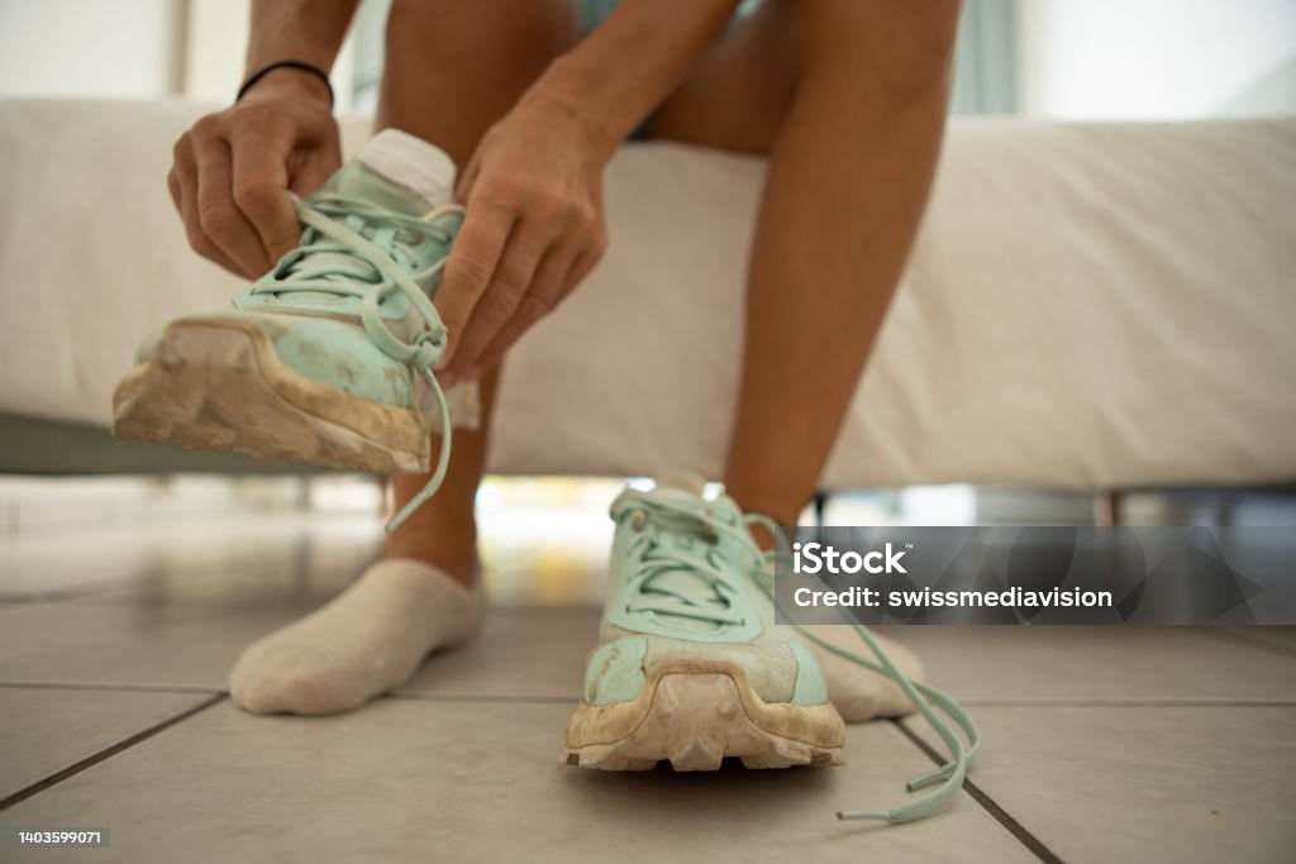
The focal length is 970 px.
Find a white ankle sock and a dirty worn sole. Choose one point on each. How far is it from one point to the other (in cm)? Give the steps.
White ankle sock: pixel (357, 641), depth ≈ 51.7 cm
Dirty worn sole: pixel (258, 404), depth ≈ 38.5 cm
Gap in the image plane ≈ 12.2 cm
Depth gap = 51.7 − 38.5 = 13.2 cm
Distance = √(gap in the image plane² + depth gap²) = √(12.2² + 13.2²) = 18.0 cm
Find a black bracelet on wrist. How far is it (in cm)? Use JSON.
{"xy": [287, 65], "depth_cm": 55.1}
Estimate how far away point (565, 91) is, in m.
0.496
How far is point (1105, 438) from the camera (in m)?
0.800
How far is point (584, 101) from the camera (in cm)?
50.0
